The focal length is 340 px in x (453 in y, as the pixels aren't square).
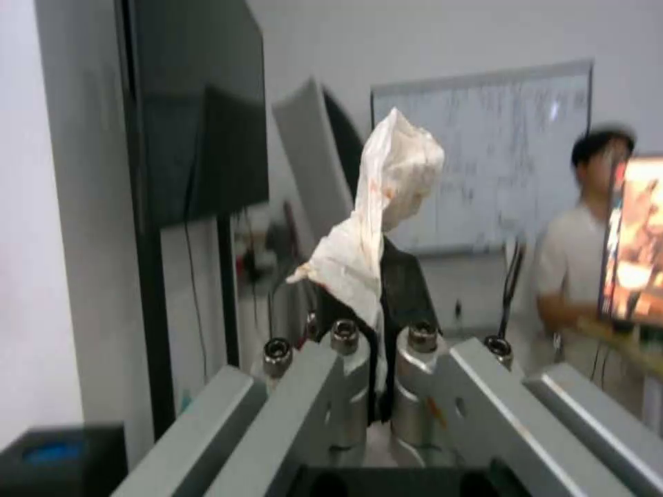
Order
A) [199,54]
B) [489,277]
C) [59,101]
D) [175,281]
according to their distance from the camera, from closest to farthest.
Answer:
[59,101] → [199,54] → [175,281] → [489,277]

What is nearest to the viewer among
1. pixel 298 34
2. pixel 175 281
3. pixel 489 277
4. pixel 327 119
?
pixel 175 281

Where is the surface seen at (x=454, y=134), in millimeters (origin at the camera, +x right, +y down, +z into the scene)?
(899, -640, 2500)

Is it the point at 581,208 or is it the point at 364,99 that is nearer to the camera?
the point at 581,208

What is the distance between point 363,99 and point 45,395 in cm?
208.6

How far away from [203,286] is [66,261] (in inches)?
21.58

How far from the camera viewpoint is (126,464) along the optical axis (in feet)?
2.29

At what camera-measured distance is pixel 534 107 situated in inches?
96.02

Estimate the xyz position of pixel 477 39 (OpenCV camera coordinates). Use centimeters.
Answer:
(98.4, -107.9, 228.2)

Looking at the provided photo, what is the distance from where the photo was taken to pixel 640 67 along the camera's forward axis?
224.4 cm

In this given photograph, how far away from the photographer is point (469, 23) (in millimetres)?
2250

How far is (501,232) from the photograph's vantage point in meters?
2.60

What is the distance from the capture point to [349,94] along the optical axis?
2.34 m

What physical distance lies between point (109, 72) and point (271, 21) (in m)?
1.73

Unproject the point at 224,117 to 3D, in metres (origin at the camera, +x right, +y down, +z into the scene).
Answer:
(-0.318, -0.290, 0.977)

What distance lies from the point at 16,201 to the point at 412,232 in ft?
7.65

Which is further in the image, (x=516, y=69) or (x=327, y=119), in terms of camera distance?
(x=516, y=69)

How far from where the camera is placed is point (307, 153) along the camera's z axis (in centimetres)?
154.9

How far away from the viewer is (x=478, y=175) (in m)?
2.54

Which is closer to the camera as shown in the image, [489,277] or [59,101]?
[59,101]

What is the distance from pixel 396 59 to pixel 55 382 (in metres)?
2.16

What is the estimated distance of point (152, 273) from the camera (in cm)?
77.9

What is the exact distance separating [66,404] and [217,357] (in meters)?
0.61
